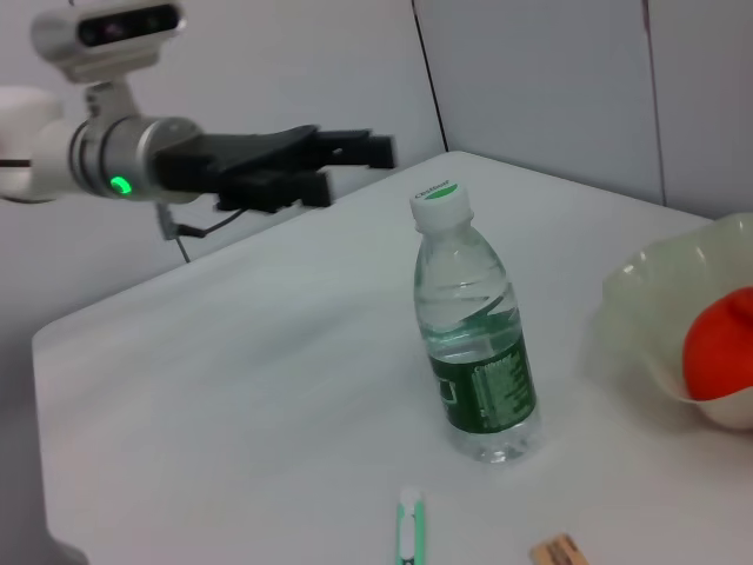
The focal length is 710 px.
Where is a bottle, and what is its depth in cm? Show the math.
Location: (473, 341)
Edge pixels: (422, 335), (518, 309)
Apparent size = √((518 − 422)² + (335 − 309)²) = 99 px
Actual size ≈ 5.8 cm
Depth = focal length × actual size / apparent size = 710 × 5.8 / 99 = 41.6 cm
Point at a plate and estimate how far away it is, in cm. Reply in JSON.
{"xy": [659, 305], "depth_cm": 50.5}
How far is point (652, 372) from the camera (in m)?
0.430
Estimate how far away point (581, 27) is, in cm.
68.6
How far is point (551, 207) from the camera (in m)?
0.751
